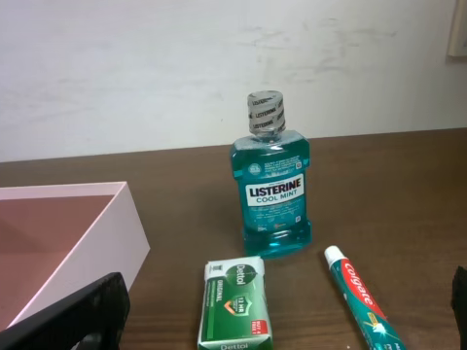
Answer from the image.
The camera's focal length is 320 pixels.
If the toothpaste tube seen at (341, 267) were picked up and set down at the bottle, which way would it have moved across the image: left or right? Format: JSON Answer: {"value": "left"}
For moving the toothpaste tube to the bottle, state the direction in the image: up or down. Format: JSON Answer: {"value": "up"}
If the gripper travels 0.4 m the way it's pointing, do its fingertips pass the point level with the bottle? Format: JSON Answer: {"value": true}
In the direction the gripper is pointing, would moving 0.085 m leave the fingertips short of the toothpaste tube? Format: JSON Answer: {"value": true}
